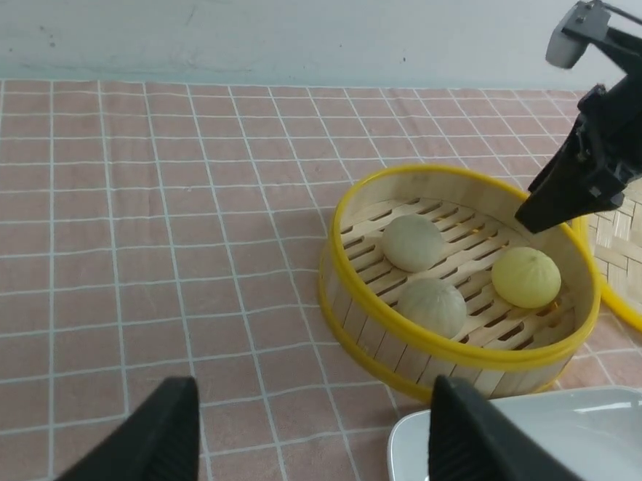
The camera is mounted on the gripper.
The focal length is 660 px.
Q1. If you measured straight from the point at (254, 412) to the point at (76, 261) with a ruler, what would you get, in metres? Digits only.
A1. 0.197

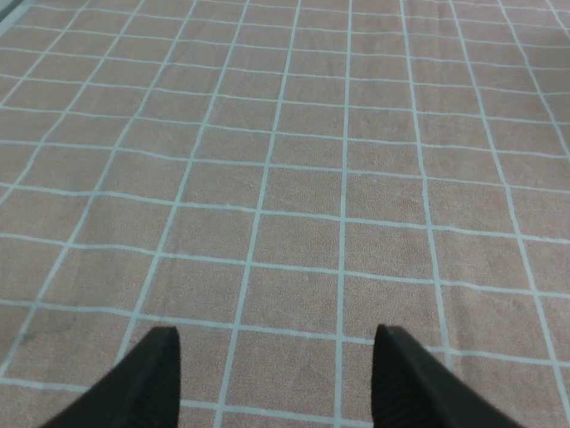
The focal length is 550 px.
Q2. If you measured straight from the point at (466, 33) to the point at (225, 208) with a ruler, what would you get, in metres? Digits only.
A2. 0.309

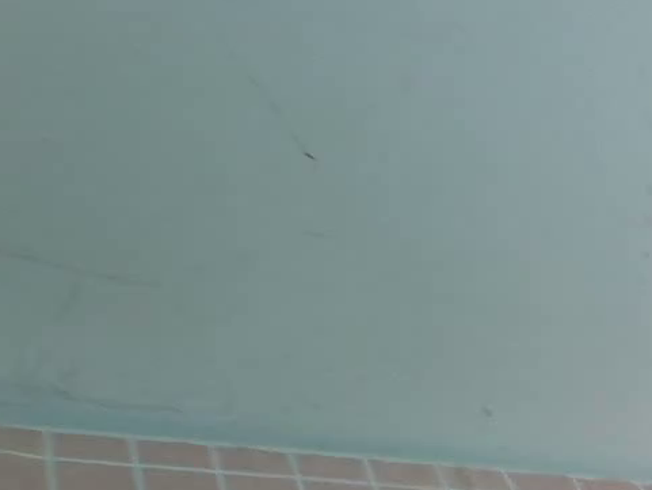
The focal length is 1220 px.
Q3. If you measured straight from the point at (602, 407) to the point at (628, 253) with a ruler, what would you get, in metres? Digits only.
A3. 0.114

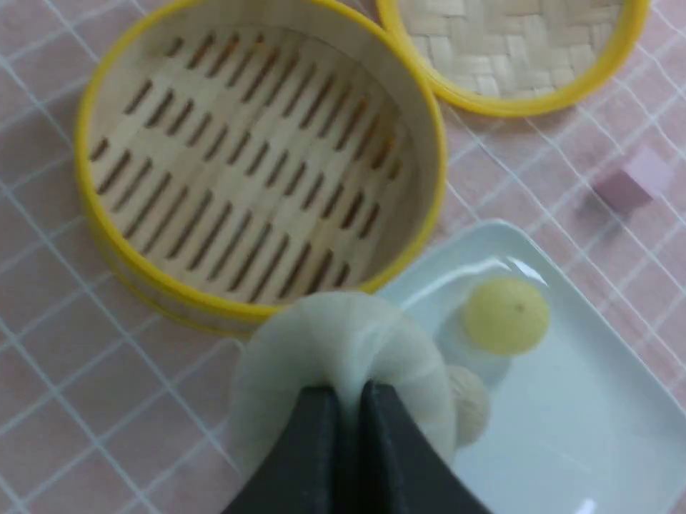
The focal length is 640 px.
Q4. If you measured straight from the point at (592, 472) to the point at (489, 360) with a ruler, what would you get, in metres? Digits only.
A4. 0.101

